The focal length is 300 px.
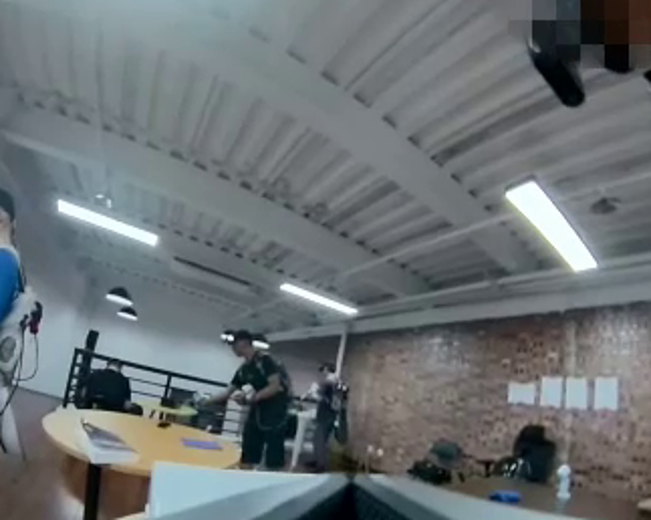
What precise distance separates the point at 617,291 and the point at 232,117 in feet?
12.007

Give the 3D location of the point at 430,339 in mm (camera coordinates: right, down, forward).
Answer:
(1433, 1052, 3885)

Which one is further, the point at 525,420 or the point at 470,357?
the point at 470,357

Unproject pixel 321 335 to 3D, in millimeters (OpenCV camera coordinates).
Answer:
(-78, 1325, 5237)

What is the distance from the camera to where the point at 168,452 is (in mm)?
1037

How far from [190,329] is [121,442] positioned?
4.209 metres

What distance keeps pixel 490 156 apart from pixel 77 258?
18.276 ft

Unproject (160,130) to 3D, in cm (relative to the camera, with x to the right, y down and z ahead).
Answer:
(-139.6, -115.5, 244.6)

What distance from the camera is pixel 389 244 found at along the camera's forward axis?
3.525 meters

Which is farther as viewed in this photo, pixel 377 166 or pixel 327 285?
pixel 327 285

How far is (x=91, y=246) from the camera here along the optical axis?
13.840 feet

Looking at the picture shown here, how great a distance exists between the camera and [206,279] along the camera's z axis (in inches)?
185.18

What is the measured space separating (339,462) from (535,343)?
335.3 cm

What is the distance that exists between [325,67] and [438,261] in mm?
2585

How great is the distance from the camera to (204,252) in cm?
449.1

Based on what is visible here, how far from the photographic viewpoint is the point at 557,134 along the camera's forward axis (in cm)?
169.3

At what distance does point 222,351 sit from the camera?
4869 millimetres

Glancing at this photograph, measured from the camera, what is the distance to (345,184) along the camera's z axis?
2.751 meters

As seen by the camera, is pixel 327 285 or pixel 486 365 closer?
pixel 486 365

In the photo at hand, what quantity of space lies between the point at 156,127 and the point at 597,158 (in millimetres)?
3384

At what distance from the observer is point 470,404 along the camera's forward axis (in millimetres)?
2959

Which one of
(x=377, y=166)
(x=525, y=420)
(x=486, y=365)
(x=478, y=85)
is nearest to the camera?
(x=478, y=85)

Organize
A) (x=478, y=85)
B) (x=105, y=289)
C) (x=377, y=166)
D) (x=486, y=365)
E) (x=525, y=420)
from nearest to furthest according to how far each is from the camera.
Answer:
(x=478, y=85)
(x=377, y=166)
(x=525, y=420)
(x=486, y=365)
(x=105, y=289)
